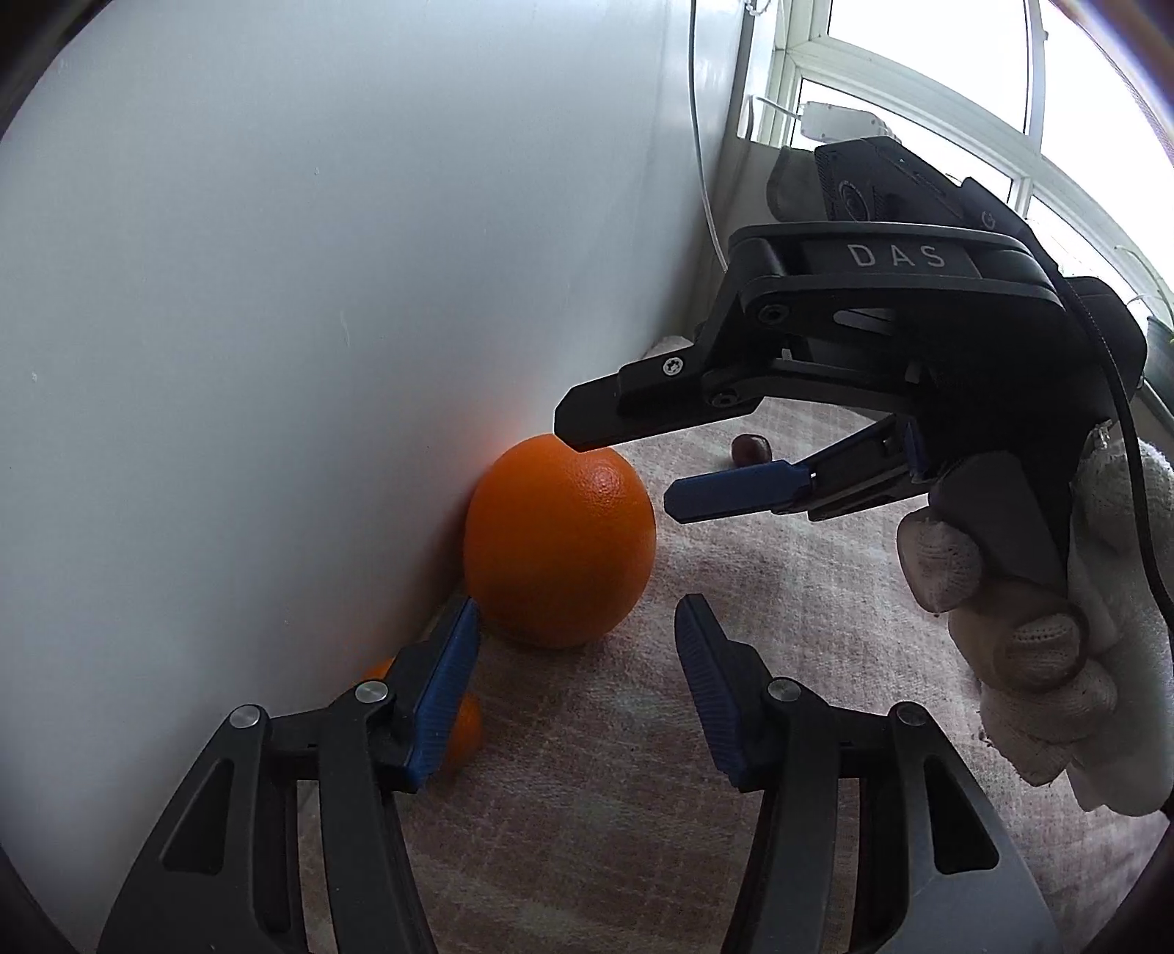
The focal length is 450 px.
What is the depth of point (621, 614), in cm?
13.7
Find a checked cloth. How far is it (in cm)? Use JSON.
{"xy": [777, 646], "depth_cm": 15.4}
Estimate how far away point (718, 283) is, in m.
0.42
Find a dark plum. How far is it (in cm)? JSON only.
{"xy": [751, 446], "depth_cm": 22.6}
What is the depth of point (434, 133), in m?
0.07
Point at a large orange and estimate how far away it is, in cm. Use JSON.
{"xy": [560, 539], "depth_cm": 12.5}
